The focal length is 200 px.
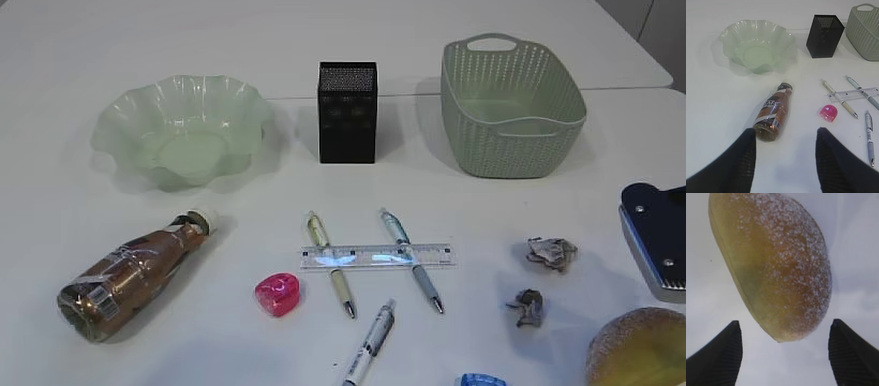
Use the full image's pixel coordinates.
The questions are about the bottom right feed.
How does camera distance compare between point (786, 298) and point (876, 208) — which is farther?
point (876, 208)

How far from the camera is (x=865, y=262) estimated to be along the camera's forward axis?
170mm

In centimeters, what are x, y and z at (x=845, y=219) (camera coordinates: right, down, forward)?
(4.9, -5.4, 15.5)

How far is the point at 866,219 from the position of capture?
6.13 inches

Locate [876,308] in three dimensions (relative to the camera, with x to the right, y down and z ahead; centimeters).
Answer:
(8.7, 1.7, 18.9)

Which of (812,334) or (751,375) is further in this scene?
(751,375)

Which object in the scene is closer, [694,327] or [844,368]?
[844,368]

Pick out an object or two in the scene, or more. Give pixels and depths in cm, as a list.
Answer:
- bread (777, 270): 10.5 cm

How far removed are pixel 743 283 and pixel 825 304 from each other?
0.05 m

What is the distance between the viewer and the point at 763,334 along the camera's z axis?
200 millimetres

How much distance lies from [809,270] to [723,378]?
6.4 cm

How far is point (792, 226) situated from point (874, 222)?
0.09m

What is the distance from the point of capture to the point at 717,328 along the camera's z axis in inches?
7.74

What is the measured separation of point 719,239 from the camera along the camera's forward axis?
0.12 meters

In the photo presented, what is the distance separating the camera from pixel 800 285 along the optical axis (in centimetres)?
10.8

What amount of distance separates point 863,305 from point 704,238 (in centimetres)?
14.9

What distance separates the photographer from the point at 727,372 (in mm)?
95

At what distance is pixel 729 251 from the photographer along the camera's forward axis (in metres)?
0.11
